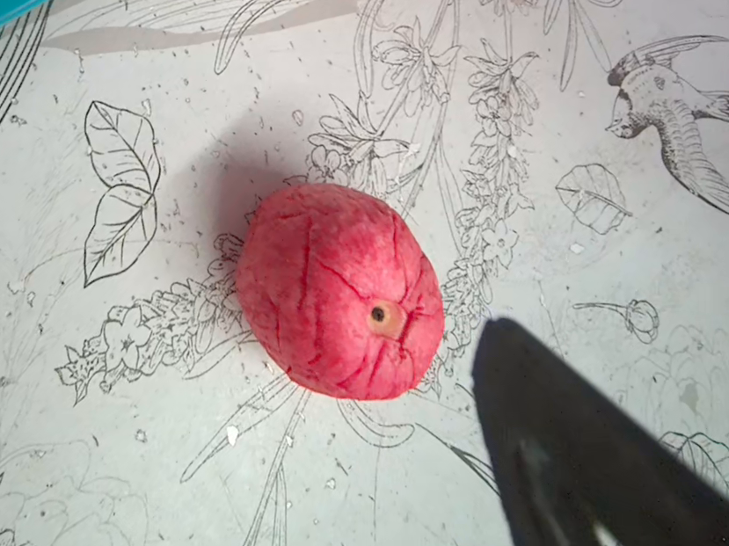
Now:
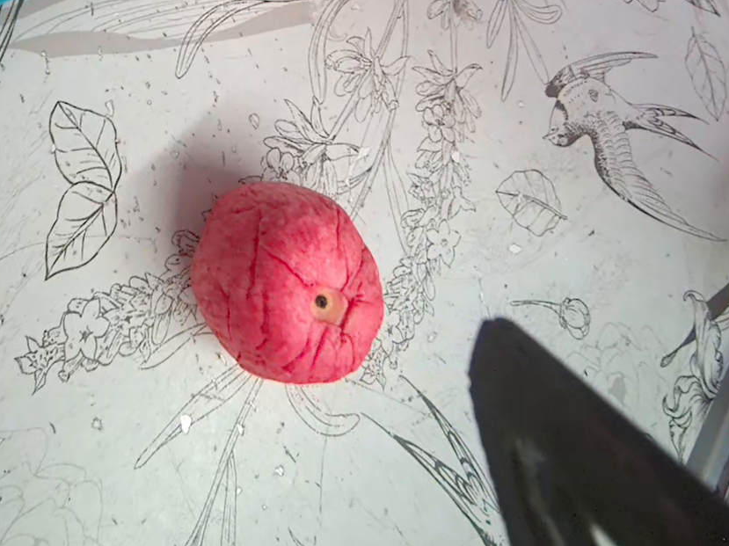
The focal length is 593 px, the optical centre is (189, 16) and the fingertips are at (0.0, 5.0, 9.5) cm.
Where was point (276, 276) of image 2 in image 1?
[329, 288]
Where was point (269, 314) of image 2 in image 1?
[323, 328]
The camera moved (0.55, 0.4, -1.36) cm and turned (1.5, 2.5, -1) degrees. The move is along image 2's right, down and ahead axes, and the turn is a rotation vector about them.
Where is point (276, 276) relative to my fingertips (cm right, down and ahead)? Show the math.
In image 1: (329, 288)
Lens distortion: small
Without the rotation = (329, 288) rotated by (-1.5, -2.5, 1) degrees = (299, 307)
Disparity in y = 307 − 276 = 31 px
Pixels from centre = 307 − 16 = 291 px
Depth = (focal length × move down − pixels from centre × move ahead) ÷ disparity = (593 × 0.4 − 291 × (-1.36)) ÷ 31 = (237.2 − (-395.76)) ÷ 31 = 632.96 ÷ 31 = 20.4 cm
Right of the camera ≈ 3.0 cm
Down from the camera ≈ 8.4 cm
From the fingertips = (right, down, depth) − fingertips = (3.0, 8.4, 20.4) − (0.0, 5.0, 9.5) = (3.0, 3.4, 10.9) cm
Is that point where the fingertips would close? no
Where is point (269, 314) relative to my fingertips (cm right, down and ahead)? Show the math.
In image 1: (323, 328)
Lens distortion: small
Without the rotation = (323, 328) rotated by (-1.5, -2.5, 1) degrees = (292, 347)
Disparity in y = 347 − 314 = 33 px
Pixels from centre = 347 − 16 = 331 px
Depth = (focal length × move down − pixels from centre × move ahead) ÷ disparity = (593 × 0.4 − 331 × (-1.36)) ÷ 33 = (237.2 − (-450.16)) ÷ 33 = 687.36 ÷ 33 = 20.8 cm
Right of the camera ≈ 2.8 cm
Down from the camera ≈ 9.8 cm
From the fingertips = (right, down, depth) − fingertips = (2.8, 9.8, 20.8) − (0.0, 5.0, 9.5) = (2.8, 4.8, 11.3) cm
Is that point where the fingertips would close? no
